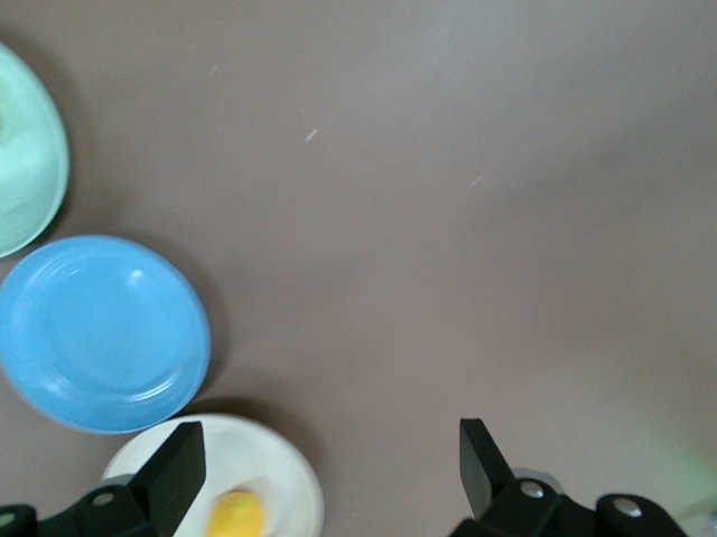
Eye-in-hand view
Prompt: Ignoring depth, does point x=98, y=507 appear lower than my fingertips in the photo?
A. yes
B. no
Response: A. yes

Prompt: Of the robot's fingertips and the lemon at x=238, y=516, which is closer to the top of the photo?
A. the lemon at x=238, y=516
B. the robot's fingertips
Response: B. the robot's fingertips

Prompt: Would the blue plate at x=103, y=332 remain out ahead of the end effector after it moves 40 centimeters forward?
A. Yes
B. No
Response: B. No

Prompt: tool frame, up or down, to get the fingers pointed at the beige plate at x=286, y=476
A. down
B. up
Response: A. down

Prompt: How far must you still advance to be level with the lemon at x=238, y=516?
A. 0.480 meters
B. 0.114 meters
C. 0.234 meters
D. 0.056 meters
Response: C. 0.234 meters

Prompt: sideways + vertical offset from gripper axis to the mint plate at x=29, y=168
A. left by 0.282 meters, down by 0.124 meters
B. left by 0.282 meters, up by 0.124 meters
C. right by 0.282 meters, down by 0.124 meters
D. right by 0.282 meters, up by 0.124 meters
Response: B. left by 0.282 meters, up by 0.124 meters

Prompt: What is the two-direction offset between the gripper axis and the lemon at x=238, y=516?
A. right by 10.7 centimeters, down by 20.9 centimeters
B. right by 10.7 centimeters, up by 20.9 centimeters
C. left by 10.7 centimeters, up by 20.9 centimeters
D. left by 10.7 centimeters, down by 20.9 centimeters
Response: D. left by 10.7 centimeters, down by 20.9 centimeters

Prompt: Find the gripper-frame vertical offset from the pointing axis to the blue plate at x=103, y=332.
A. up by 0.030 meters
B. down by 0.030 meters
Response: B. down by 0.030 meters

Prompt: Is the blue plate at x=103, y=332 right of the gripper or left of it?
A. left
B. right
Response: A. left

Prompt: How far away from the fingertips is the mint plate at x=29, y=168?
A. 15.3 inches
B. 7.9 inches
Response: A. 15.3 inches

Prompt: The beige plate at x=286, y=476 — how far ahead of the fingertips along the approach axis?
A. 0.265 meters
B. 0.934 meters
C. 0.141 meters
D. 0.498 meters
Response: A. 0.265 meters

